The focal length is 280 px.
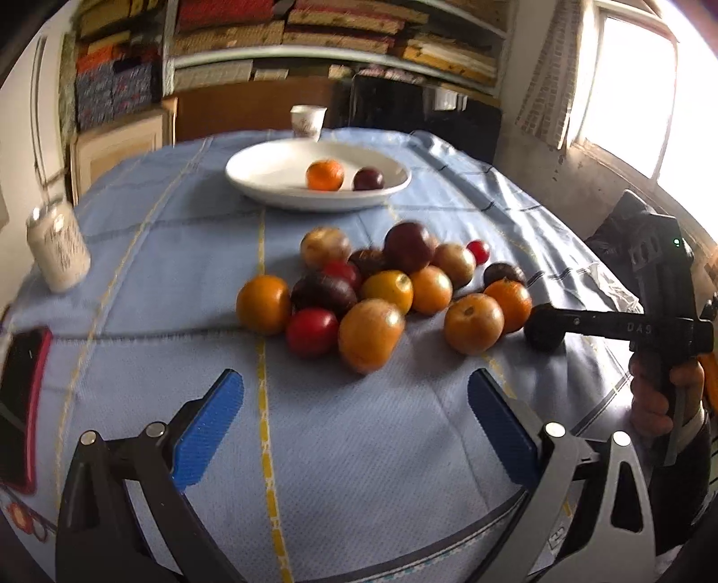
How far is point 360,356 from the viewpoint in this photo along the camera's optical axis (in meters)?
0.147

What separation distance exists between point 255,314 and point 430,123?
1497 millimetres

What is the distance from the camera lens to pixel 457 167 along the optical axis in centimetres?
54.4

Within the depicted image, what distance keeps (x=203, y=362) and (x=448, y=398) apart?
0.519ft

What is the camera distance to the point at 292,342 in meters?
0.161

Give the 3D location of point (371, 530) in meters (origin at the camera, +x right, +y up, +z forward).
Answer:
(0.007, -0.108, 0.093)

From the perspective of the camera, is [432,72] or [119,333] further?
[432,72]

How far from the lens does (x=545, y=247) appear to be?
13.46 inches

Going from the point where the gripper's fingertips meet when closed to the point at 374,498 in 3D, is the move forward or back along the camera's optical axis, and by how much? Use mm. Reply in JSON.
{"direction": "back", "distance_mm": 23}

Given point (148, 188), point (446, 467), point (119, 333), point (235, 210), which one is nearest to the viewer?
point (446, 467)

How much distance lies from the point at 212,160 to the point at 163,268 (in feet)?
1.069

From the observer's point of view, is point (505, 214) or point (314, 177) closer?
point (314, 177)

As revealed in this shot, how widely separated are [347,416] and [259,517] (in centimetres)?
7.5

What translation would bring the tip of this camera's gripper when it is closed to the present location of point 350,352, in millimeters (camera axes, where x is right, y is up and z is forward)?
(-3, 4, 19)

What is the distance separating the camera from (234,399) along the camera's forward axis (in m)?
0.098

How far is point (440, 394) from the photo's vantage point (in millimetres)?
159

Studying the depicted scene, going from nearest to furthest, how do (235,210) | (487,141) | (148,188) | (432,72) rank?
(235,210)
(148,188)
(432,72)
(487,141)

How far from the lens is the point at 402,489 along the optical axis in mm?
111

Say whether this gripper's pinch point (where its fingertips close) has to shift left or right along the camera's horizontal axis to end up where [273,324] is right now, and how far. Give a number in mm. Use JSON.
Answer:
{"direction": "left", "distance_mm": 50}

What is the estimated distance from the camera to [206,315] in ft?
0.602

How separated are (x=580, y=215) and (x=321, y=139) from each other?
1.390 metres

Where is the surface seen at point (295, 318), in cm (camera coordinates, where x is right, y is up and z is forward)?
(-3.6, -1.4, 16.4)

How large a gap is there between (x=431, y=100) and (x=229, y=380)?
5.115ft

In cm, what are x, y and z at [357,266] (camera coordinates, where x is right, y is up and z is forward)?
(0.2, 2.4, 21.9)

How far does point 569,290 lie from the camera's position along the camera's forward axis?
26.9 centimetres

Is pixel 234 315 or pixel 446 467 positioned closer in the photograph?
pixel 446 467

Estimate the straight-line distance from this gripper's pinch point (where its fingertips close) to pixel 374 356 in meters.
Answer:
0.020
